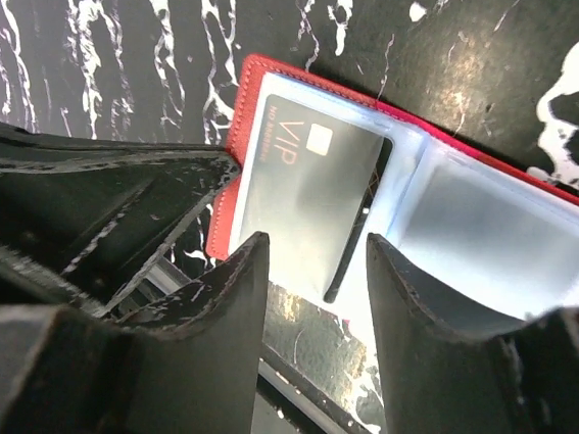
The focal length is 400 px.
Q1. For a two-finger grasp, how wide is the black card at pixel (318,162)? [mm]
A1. 53

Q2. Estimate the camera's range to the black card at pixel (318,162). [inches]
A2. 6.3

